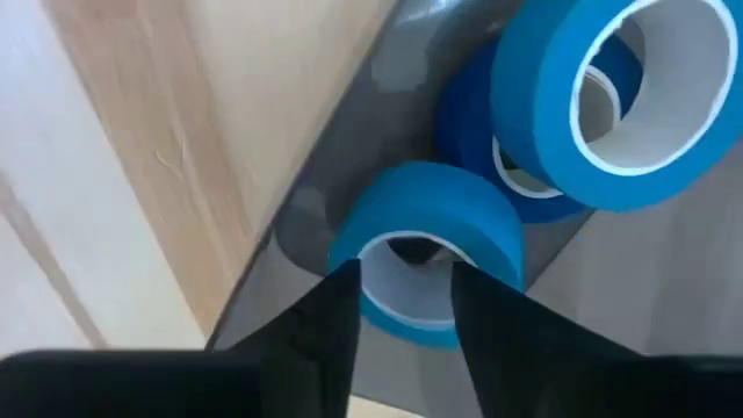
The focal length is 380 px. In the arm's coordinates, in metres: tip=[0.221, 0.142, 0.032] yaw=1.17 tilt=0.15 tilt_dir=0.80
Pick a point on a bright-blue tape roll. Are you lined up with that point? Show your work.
Bright-blue tape roll: pixel (426, 201)
Where the gripper would land: (383, 212)
Error right in the picture ≈ 0.005 m
Error up in the picture ≈ 0.021 m
Picture right, in the arm's axes = (cos(yaw), sin(yaw)) = (cos(1.17), sin(1.17)) = (0.390, 0.921)
Picture up, in the arm's axes = (-sin(yaw), cos(yaw)) = (-0.921, 0.390)
Move = error right · picture right + error up · picture up = 0.005 · (0.390, 0.921) + 0.021 · (-0.921, 0.390) = (-0.017, 0.013) m
Goal = tip + move = (0.221, 0.142) + (-0.017, 0.013) = (0.204, 0.155) m
Distance to move = √((-0.017)² + 0.013²) = 0.021 m
Lined up (within 0.02 m)? 0.021 ≥ 0.02, so no
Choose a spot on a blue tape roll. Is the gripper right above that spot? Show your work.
Blue tape roll: pixel (466, 144)
Where the gripper would land: (383, 212)
Error right in the picture ≈ 0.024 m
Error up in the picture ≈ 0.032 m
Picture right, in the arm's axes = (cos(yaw), sin(yaw)) = (cos(1.17), sin(1.17)) = (0.390, 0.921)
Picture up, in the arm's axes = (-sin(yaw), cos(yaw)) = (-0.921, 0.390)
Move = error right · picture right + error up · picture up = 0.024 · (0.390, 0.921) + 0.032 · (-0.921, 0.390) = (-0.020, 0.035) m
Goal = tip + move = (0.221, 0.142) + (-0.020, 0.035) = (0.201, 0.177) m
Distance to move = √((-0.020)² + 0.035²) = 0.040 m
Lined up (within 0.02 m)? 0.040 ≥ 0.02, so no
